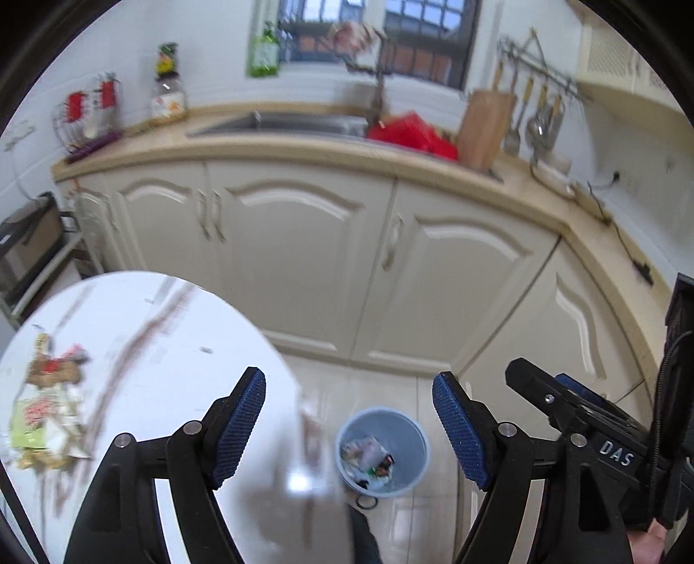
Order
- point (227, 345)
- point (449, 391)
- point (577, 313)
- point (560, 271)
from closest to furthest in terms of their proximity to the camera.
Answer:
point (449, 391)
point (227, 345)
point (577, 313)
point (560, 271)

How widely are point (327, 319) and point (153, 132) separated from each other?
3.088 feet

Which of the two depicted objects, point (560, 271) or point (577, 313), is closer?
point (577, 313)

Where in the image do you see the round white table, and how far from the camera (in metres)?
(143, 347), 0.246 metres

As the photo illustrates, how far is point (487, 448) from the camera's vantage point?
0.067m

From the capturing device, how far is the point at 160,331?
0.265 meters

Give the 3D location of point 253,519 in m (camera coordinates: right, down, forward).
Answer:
(-0.073, 0.165, 0.157)

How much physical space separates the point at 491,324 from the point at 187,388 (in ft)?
2.694

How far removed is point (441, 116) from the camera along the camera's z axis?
0.850m

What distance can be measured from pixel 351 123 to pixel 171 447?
99.5cm

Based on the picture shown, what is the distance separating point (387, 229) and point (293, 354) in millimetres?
667

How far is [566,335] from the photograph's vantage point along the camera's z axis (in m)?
0.497

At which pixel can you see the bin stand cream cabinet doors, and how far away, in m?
(304, 260), 0.706 m

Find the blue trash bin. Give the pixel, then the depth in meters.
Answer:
[382, 451], 0.842 meters

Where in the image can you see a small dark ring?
(367,503)

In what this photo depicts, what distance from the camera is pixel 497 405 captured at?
2.478ft

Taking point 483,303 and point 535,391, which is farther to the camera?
point 483,303

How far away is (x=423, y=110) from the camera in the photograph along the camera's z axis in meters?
0.847

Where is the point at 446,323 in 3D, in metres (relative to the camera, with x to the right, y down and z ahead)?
(0.304, 0.054, 0.812)

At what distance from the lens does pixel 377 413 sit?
0.778m

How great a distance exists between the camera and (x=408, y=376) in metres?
1.117
